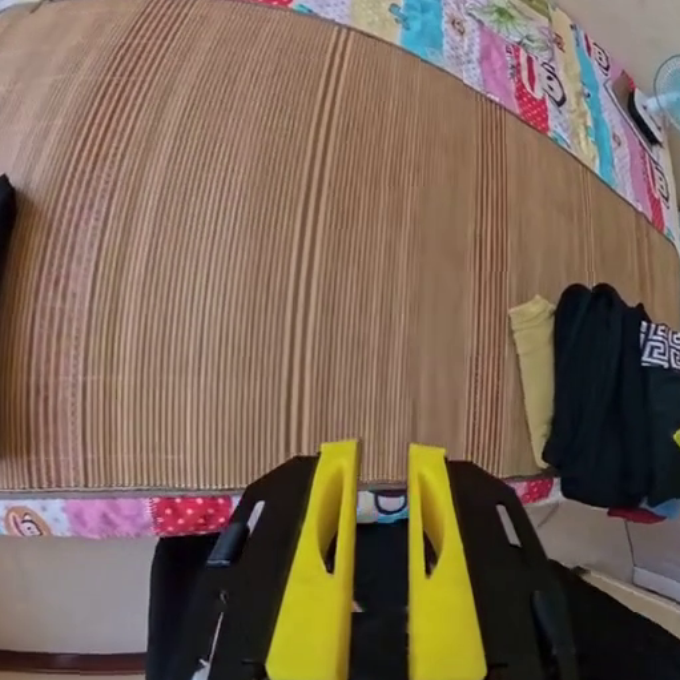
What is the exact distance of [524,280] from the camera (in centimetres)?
78.1

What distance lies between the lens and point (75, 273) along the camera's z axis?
1.531 ft

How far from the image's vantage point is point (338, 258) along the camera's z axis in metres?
0.619

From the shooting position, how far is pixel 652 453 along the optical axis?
0.550 m

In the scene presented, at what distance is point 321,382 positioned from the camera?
0.584 metres

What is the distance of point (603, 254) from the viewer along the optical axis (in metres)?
0.909

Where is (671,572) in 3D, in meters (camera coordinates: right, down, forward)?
(2.352, 1.456, 1.600)

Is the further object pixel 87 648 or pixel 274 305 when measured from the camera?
pixel 87 648

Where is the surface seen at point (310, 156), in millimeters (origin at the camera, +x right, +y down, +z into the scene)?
(-54, -314, 620)

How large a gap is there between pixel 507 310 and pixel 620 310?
232 mm

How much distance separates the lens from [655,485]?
1.790 feet

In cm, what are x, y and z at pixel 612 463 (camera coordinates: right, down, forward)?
(54.4, 21.4, 59.3)

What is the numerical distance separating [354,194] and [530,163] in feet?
1.694

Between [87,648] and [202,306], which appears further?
[87,648]

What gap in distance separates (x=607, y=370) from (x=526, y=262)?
305 millimetres

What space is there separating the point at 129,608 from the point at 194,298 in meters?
1.171

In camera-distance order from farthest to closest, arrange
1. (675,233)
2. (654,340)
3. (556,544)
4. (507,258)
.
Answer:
(556,544) > (675,233) > (507,258) > (654,340)

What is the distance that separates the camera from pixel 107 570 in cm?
97.0

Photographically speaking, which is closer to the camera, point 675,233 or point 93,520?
point 93,520

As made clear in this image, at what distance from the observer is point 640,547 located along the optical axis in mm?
1799

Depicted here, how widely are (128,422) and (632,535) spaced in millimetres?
2925

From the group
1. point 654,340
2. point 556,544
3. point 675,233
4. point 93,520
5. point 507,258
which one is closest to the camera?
point 93,520

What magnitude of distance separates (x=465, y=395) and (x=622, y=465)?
36.4 centimetres
